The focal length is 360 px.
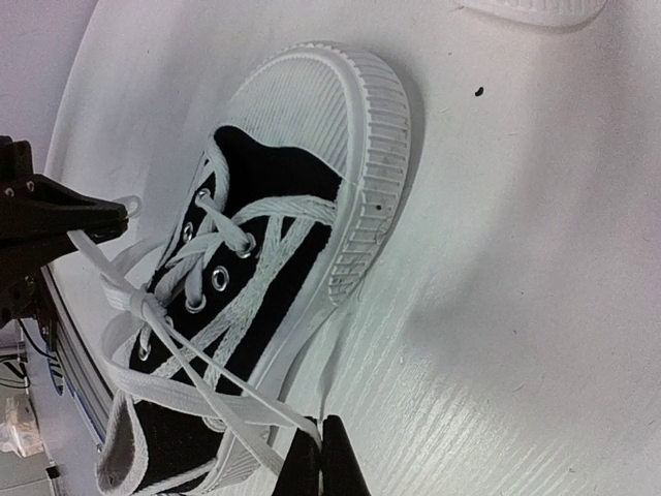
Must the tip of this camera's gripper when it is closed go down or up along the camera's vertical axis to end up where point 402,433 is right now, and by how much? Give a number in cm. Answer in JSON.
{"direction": "down", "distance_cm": 2.8}

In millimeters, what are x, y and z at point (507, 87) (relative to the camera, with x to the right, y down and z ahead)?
(70, -61, 113)

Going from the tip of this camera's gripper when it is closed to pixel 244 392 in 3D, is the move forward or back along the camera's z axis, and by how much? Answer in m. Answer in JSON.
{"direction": "forward", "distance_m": 0.023}

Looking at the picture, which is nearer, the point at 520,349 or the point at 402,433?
the point at 520,349

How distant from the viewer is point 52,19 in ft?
1.257

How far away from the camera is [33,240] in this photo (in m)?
0.130

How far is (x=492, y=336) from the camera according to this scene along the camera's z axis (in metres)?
0.118

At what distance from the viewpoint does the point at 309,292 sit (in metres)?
0.124

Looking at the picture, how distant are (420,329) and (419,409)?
3.5 centimetres

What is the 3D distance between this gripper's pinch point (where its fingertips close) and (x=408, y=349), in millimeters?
54

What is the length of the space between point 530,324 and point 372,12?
0.153 m

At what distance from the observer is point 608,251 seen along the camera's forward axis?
0.094m

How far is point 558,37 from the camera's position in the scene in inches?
3.93

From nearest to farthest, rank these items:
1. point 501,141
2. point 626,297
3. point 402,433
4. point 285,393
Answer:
point 626,297, point 501,141, point 402,433, point 285,393

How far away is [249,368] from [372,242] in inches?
2.59

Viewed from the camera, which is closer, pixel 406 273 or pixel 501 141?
pixel 501 141

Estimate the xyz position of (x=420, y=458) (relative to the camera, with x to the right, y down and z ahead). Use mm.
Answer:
(42, 89, 131)

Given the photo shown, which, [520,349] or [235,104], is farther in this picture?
[235,104]

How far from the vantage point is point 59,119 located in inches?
18.06

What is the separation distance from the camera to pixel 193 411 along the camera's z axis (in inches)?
4.23

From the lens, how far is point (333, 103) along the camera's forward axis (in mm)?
109

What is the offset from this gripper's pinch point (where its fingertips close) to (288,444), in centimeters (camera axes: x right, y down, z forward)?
(-2.0, 5.2, 7.4)

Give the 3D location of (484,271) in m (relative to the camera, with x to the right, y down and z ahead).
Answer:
(0.059, 0.008, 0.120)

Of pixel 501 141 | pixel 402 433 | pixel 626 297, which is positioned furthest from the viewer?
pixel 402 433

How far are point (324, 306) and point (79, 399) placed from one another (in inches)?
15.68

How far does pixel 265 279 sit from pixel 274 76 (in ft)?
0.247

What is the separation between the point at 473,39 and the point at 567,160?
0.203 feet
